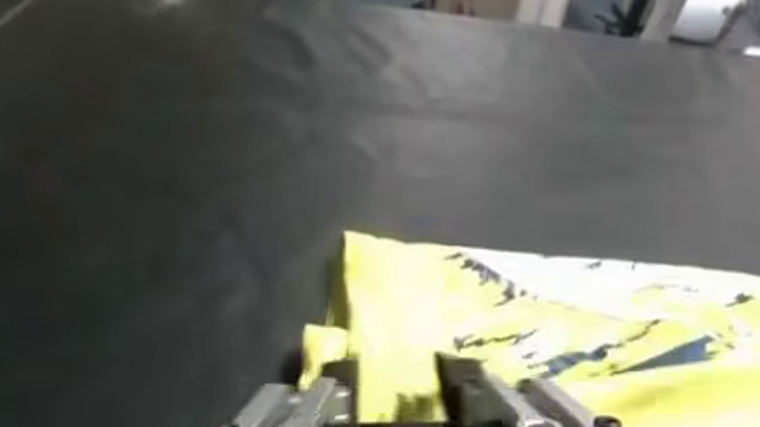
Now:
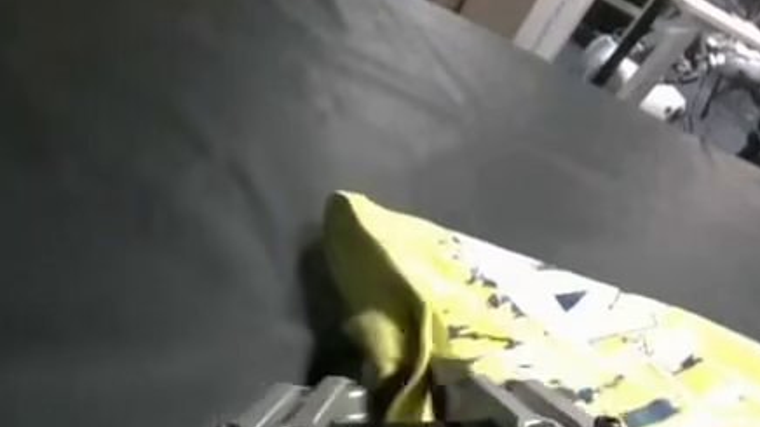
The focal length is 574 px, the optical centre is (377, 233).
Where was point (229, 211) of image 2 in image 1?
[230, 251]
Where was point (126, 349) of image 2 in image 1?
[164, 373]
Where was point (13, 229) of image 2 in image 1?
[71, 306]
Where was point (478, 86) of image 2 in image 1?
[450, 73]
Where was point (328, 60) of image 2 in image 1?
[304, 96]
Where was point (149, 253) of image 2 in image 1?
[171, 299]
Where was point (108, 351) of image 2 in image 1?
[151, 377]
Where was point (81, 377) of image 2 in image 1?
[134, 400]
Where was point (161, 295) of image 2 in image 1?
[185, 328]
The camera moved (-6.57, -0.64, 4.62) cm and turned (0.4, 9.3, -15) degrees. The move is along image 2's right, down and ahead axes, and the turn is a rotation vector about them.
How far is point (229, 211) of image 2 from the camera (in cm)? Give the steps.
Same point in image 1: (230, 251)
Lens distortion: small
Corrected for the turn = (230, 251) rotated by (-0.4, -9.3, 15) degrees = (126, 203)
Shift in x = 126 − 229 = -103 px
Pixels from centre = 126 − 377 = -251 px
Depth = (focal length × move right − pixels from centre × move ahead) ÷ shift = (574 × (-6.57) − (-251) × 4.62) ÷ (-103) = (-3771.18 − (-1159.62)) ÷ (-103) = -2611.56 ÷ (-103) = 25.4 cm
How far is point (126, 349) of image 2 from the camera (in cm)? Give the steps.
Same point in image 1: (164, 373)
Lens distortion: small
Corrected for the turn = (164, 373) rotated by (-0.4, -9.3, 15) degrees = (17, 311)
Shift in x = 17 − 126 = -109 px
Pixels from centre = 17 − 377 = -360 px
Depth = (focal length × move right − pixels from centre × move ahead) ÷ shift = (574 × (-6.57) − (-360) × 4.62) ÷ (-109) = (-3771.18 − (-1663.2)) ÷ (-109) = -2107.98 ÷ (-109) = 19.3 cm
